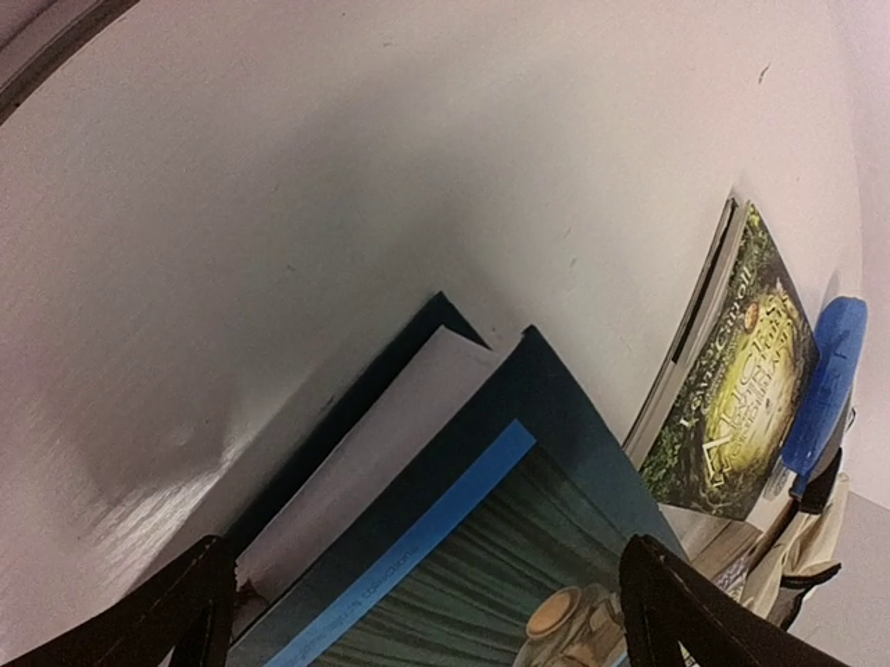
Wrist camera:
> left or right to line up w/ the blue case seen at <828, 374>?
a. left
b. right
b
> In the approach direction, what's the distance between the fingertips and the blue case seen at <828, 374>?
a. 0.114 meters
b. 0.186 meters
b
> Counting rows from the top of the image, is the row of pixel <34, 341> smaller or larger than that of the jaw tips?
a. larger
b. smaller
b
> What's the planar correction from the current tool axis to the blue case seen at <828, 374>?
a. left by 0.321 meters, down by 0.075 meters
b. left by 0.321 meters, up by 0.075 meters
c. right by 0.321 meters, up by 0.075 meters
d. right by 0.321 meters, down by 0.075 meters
d
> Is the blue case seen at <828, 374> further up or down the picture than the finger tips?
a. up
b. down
a
